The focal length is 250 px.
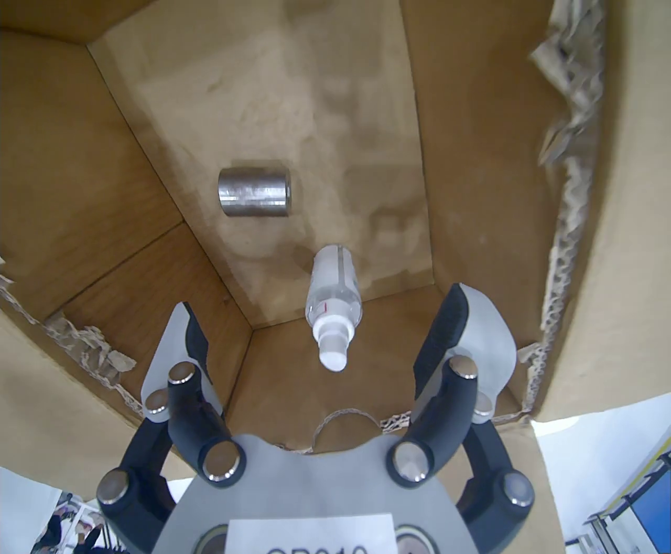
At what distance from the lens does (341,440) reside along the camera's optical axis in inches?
6.80

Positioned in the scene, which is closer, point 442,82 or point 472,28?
point 472,28

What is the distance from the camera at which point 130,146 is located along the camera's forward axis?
0.189 meters

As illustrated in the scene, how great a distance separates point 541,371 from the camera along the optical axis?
0.405ft

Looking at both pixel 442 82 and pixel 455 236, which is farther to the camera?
pixel 455 236

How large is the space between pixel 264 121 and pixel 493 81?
6.26 inches

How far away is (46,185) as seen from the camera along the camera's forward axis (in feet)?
0.413

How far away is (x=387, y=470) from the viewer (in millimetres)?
58

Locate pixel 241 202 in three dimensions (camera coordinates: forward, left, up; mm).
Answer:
(194, 65, 62)

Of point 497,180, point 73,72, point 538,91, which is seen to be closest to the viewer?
point 538,91

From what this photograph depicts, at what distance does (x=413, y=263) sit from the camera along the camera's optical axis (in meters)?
0.258

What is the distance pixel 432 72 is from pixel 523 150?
0.092 m

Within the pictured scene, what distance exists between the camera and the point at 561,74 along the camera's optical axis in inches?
2.43

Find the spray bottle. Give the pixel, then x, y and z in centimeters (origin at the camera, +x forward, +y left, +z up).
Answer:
(334,286), at (18.0, -0.7, -0.3)

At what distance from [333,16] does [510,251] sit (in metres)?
0.193

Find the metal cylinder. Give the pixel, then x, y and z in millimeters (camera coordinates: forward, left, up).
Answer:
(254, 191), at (191, 54, 69)

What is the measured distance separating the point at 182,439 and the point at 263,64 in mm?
227

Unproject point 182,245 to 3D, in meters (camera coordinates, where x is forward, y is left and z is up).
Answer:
(0.223, 0.126, 0.034)

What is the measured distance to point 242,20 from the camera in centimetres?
15.9
